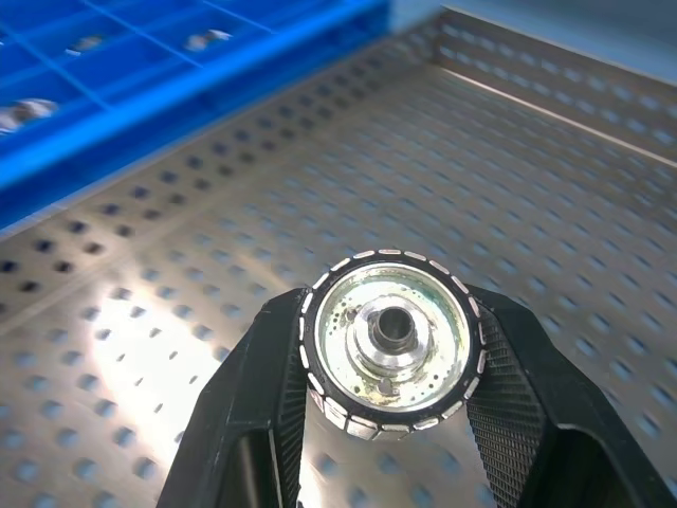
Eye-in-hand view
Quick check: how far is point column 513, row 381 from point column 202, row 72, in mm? 223 millimetres
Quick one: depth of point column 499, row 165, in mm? 276 millimetres
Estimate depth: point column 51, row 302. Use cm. 21.3 centimetres
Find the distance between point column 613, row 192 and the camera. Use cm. 25.9 centimetres
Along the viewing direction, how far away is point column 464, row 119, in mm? 306 millimetres
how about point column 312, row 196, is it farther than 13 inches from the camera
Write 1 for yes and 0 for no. 0
